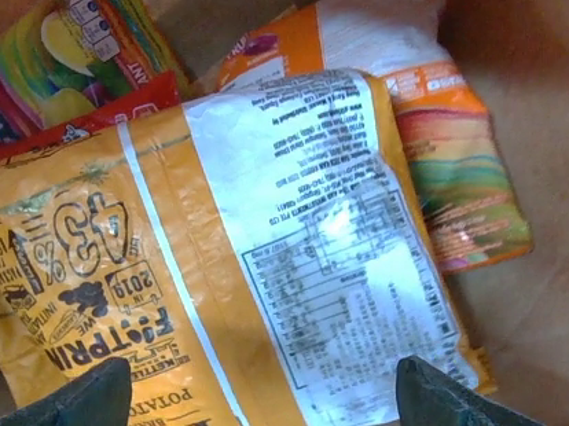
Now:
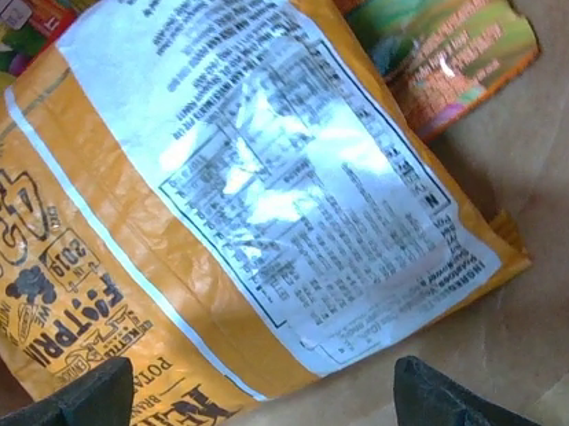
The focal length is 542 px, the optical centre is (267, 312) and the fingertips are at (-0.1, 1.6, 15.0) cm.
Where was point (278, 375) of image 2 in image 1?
out of view
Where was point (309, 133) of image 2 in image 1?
[373, 254]
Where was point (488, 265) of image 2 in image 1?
[471, 384]
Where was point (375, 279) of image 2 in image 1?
[385, 372]
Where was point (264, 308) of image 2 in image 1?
[292, 371]
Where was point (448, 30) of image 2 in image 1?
[472, 208]
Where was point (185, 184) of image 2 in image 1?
[264, 259]
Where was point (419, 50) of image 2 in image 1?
[446, 212]
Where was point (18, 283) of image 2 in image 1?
[76, 292]
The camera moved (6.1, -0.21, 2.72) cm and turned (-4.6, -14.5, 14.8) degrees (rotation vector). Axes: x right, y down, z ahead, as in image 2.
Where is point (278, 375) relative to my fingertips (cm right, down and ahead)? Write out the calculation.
In image 1: out of view, so can't triangulate
Estimated depth: about 16.8 cm
Right of the camera = (x - centre x) * depth / focal length = (278 - 267) * 16.8 / 542 = 0.3 cm
Down from the camera = (y - centre y) * depth / focal length = (375 - 312) * 16.8 / 542 = 2.0 cm
Offset = (right, down, depth) - fingertips = (0.3, 2.0, 16.8) - (-0.1, 1.6, 15.0) = (0.4, 0.4, 1.8) cm
Is that point where the fingertips would close? maybe
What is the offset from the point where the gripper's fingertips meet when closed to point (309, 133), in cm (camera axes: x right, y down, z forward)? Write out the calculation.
In image 1: (373, 254)
Lens distortion: small
Corrected for the turn = (373, 254) rotated by (4.6, 14.5, -14.8) degrees = (500, 156)
Shift in x = 500 - 309 = 191 px
Pixels from centre = 500 - 267 = 233 px
Depth = (focal length * move right - pixels from centre * move ahead) / shift = (542 * 6.1 - 233 * 2.72) / 191 = (3306.2 - 633.76) / 191 = 2672.44 / 191 = 14.0 cm
Right of the camera = (x - centre x) * depth / focal length = (309 - 267) * 14.0 / 542 = 1.1 cm
Down from the camera = (y - centre y) * depth / focal length = (133 - 312) * 14.0 / 542 = -4.6 cm
Offset = (right, down, depth) - fingertips = (1.1, -4.6, 14.0) - (-0.1, 1.6, 15.0) = (1.2, -6.2, -1.0) cm
Is that point where the fingertips would close? no
